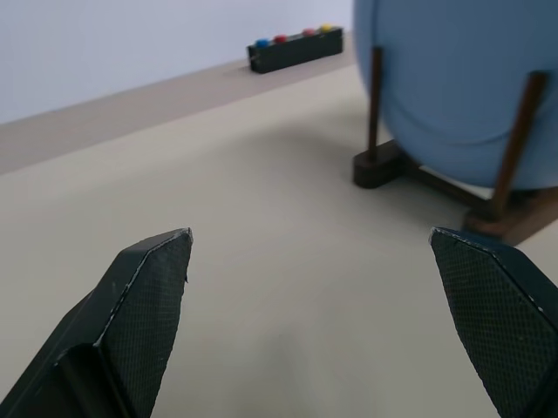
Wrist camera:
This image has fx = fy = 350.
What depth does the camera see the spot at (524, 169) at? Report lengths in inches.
7.0
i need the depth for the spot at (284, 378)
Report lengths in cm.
12.7
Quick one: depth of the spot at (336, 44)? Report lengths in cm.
60.6
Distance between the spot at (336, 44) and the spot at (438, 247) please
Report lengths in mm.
594
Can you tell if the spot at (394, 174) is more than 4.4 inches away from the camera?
yes
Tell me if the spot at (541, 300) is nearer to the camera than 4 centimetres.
no
